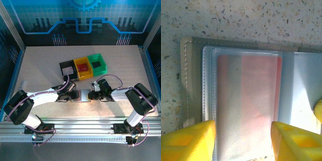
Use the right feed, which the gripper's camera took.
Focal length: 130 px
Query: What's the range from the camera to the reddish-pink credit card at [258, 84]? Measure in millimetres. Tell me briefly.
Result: 107 mm.
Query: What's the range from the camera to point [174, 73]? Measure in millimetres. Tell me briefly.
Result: 90 mm.
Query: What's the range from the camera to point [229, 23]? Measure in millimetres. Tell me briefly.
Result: 99 mm.
